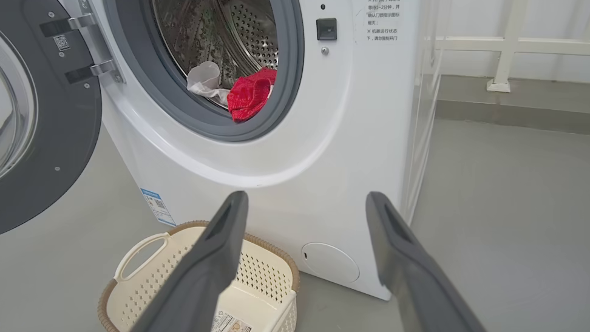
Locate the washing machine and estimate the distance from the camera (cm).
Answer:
[334,139], 36.8 cm

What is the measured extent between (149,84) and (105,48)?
9.1 cm

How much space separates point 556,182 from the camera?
0.737 m

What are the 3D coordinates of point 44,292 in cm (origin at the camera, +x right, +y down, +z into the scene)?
(-57.0, 28.8, 64.9)

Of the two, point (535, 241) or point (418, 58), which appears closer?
point (418, 58)

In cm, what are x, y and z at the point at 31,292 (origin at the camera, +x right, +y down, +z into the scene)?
(-60.5, 29.1, 65.3)

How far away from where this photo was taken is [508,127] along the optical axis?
3.225 feet

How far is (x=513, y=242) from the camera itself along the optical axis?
0.608 metres

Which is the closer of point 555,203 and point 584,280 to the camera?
point 584,280

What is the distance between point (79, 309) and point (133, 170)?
1.032 ft

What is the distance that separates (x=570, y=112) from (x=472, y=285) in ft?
2.401

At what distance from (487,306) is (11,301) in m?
0.993

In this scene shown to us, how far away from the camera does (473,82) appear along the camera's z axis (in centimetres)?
114.2

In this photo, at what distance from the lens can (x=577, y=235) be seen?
598 millimetres

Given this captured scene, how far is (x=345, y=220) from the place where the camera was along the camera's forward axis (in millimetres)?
438

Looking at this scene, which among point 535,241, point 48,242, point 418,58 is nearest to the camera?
point 418,58

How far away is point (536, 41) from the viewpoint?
0.951m

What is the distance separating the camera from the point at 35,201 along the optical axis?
1.606 ft
